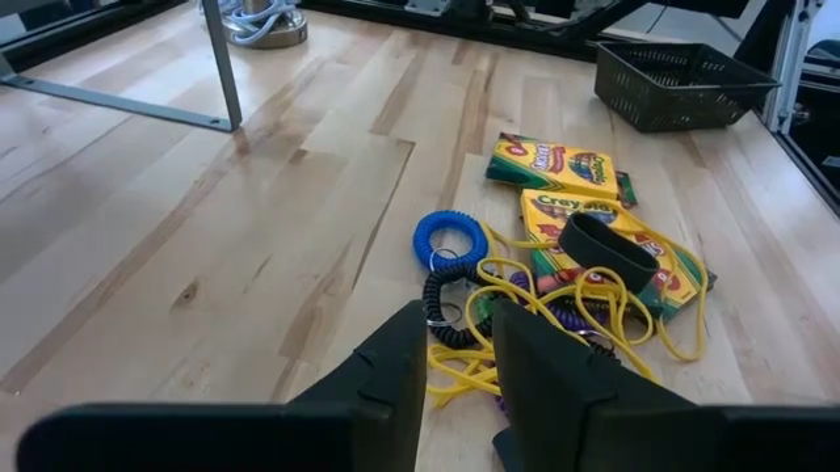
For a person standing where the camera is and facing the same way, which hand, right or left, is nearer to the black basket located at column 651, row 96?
right
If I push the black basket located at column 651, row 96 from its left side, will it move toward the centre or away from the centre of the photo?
away from the centre
